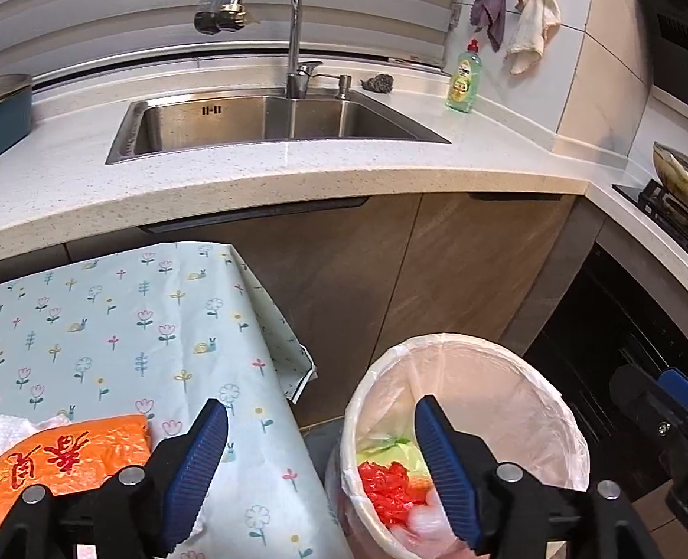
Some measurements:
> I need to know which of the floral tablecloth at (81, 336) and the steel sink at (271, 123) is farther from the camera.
The steel sink.
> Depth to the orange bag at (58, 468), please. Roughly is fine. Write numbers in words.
Fourteen centimetres.
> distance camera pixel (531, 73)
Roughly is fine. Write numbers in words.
Seventy-seven centimetres.
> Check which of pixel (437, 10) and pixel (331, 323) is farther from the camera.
Pixel (437, 10).
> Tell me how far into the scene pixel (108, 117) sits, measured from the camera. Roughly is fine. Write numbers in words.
Fifty-eight centimetres.
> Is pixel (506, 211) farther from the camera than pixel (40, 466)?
Yes.
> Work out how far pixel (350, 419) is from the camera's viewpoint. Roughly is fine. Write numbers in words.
Twenty-seven centimetres.
